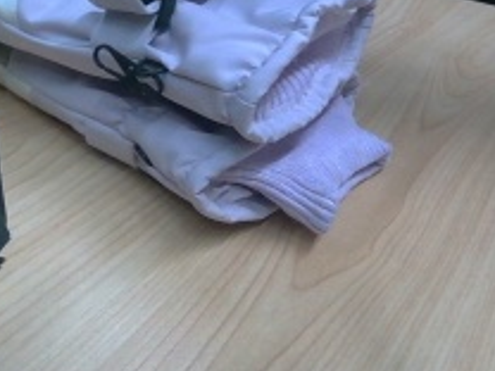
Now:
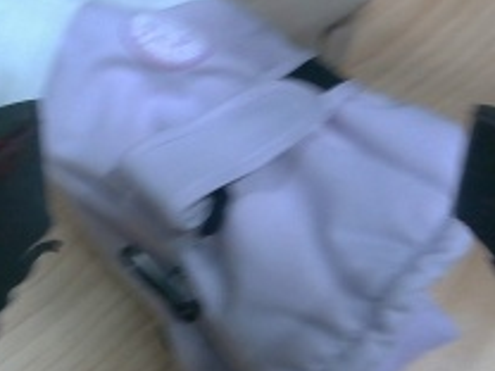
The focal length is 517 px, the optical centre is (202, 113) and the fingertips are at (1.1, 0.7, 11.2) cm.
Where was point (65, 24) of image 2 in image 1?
out of view
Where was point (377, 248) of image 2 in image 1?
[289, 7]
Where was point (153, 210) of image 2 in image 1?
[116, 4]
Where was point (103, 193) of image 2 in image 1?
[76, 36]
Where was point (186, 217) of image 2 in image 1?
[142, 1]
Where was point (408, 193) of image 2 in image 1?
out of view
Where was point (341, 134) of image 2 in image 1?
out of view
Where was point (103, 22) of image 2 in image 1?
out of view
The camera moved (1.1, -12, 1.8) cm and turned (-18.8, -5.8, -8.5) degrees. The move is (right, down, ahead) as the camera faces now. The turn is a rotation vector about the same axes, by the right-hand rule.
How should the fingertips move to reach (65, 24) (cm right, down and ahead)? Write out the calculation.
Match in image 1: out of view, so can't triangulate
Depth by eye ~ 17.6 cm
Right of the camera = (x - centre x) * depth / focal length = (65 - 202) * 17.6 / 517 = -4.7 cm
Down from the camera = (y - centre y) * depth / focal length = (24 - 113) * 17.6 / 517 = -3.0 cm
From the fingertips = (right, down, depth) - fingertips = (-4.7, -3.0, 17.6) - (1.1, 0.7, 11.2) = (-5.8, -3.7, 6.4) cm
Is that point where the fingertips would close? no
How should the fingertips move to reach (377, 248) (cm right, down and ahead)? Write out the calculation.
Match in image 1: (289, 7)
Lens distortion: small
Without the rotation = (289, 7) rotated by (18.8, 5.8, 8.5) degrees = (391, -174)
Shift in y = -174 - 248 = -422 px
Pixels from centre = -174 - 113 = -287 px
Depth = (focal length * move down - pixels from centre * move ahead) / shift = (517 * (-12) - (-287) * 1.8) / (-422) = (-6204 - (-516.6)) / (-422) = -5687.4 / (-422) = 13.5 cm
Right of the camera = (x - centre x) * depth / focal length = (377 - 202) * 13.5 / 517 = 4.6 cm
Down from the camera = (y - centre y) * depth / focal length = (248 - 113) * 13.5 / 517 = 3.5 cm
From the fingertips = (right, down, depth) - fingertips = (4.6, 3.5, 13.5) - (1.1, 0.7, 11.2) = (3.5, 2.8, 2.3) cm
Is that point where the fingertips would close? no
